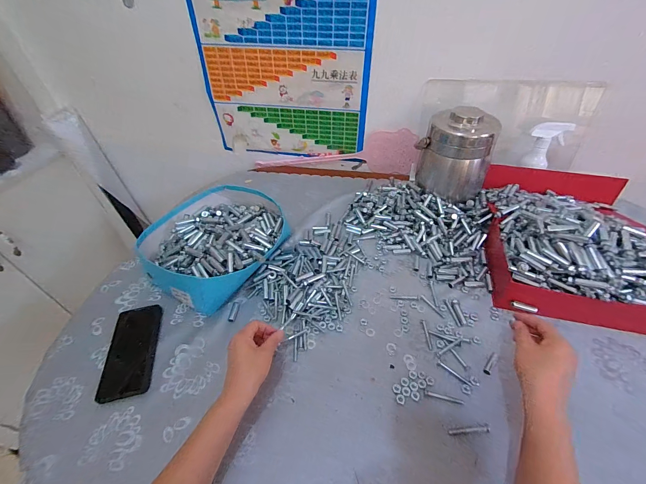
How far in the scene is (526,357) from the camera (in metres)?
0.375

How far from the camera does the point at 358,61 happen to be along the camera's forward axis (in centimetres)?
72.7

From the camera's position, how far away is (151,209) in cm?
133.0

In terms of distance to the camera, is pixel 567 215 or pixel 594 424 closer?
pixel 594 424

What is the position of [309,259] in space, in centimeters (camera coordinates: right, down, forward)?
(-3.1, 4.0, 64.1)

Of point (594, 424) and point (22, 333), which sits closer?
point (594, 424)

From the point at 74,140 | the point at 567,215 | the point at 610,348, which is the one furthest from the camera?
the point at 74,140

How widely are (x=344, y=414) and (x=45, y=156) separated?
128.3 cm

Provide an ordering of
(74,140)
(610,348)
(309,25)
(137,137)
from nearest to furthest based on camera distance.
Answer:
(610,348), (309,25), (74,140), (137,137)

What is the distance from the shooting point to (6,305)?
39.76 inches

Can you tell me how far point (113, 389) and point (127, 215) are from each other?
102.3 cm

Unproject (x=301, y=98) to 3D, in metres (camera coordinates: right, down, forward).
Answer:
(-0.060, -0.402, 0.809)

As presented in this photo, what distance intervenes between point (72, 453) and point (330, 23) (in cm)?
94.0

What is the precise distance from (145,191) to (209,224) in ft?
2.764

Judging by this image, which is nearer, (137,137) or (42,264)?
(42,264)

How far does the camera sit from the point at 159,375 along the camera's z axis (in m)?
0.482

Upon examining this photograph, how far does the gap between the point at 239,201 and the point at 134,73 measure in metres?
0.823

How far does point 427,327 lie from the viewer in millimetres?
518

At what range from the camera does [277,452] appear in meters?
0.403

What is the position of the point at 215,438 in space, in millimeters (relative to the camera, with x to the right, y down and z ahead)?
(-133, 243, 358)

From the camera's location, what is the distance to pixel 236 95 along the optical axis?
83.8 centimetres

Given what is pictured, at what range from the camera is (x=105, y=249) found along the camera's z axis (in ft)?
4.141

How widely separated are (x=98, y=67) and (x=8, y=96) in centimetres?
28.5
